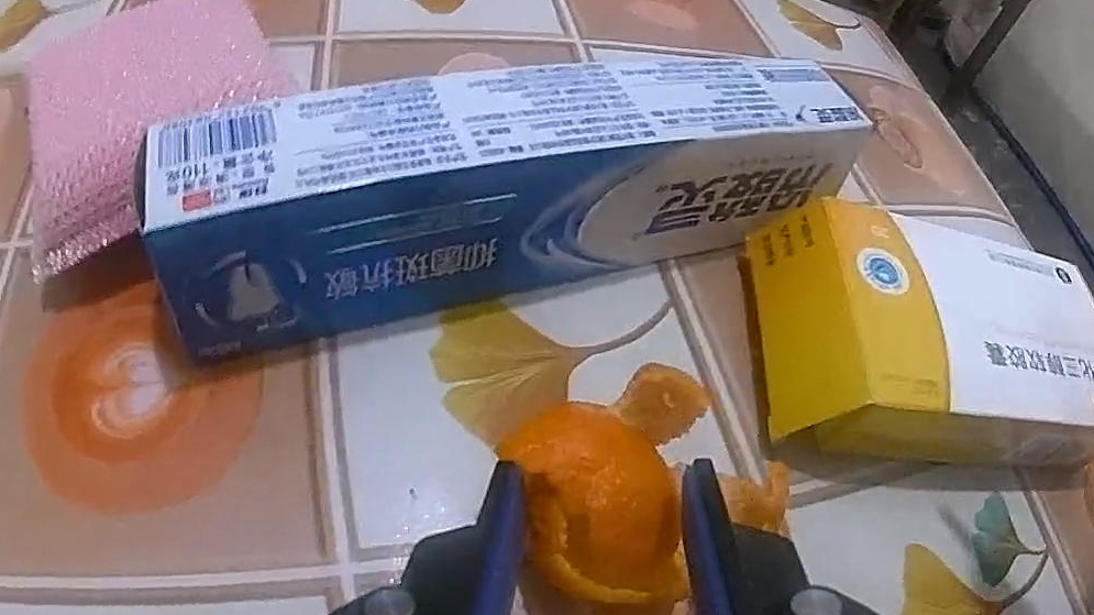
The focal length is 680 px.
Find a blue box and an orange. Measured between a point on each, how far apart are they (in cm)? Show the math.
Blue box: at (327, 211), depth ≈ 12.6 cm
Orange: at (601, 500), depth ≈ 11.9 cm
Gap across the image ≈ 7.7 cm
Depth gap = 12.6 - 11.9 = 0.7 cm
Straight-line distance = sqrt(gap across the image^2 + depth gap^2) = sqrt(7.7^2 + 0.7^2) = 7.7 cm
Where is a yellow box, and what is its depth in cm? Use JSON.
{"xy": [907, 336], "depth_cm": 16.3}
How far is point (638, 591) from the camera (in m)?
0.122
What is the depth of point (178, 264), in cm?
11.5
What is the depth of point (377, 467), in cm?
14.0
